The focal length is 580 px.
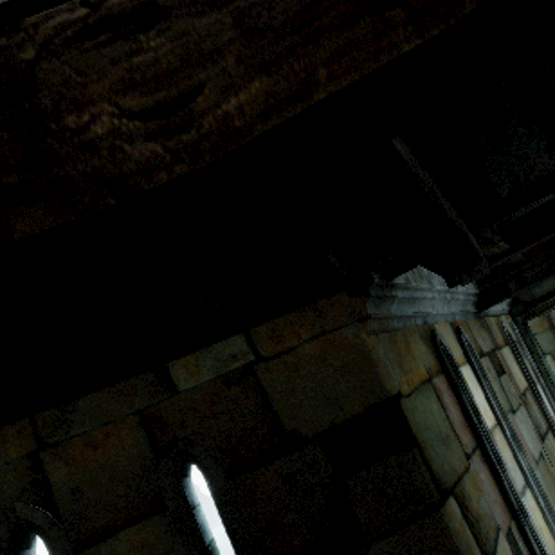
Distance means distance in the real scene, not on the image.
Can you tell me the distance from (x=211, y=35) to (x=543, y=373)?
30.7 ft

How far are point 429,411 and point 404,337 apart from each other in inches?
23.1

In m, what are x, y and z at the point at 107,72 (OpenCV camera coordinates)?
(-0.29, -0.36, 1.15)

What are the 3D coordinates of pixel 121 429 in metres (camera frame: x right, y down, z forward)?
(-0.91, 0.95, 3.64)

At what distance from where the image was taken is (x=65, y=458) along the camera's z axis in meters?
3.57

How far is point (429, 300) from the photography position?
4.94 m

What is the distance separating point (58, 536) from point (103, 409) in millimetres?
729

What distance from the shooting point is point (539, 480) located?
5.49 meters

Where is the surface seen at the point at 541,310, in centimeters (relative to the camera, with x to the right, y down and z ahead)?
(456, 59, 928)

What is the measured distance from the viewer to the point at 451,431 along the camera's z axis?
403 centimetres

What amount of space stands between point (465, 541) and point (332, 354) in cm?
150

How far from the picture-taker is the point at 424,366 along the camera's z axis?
4219mm

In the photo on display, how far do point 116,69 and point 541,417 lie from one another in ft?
24.8

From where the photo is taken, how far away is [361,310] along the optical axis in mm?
3948

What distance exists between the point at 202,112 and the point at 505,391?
595 centimetres

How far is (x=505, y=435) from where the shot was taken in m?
5.14

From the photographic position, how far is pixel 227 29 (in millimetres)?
1098

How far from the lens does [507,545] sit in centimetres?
380
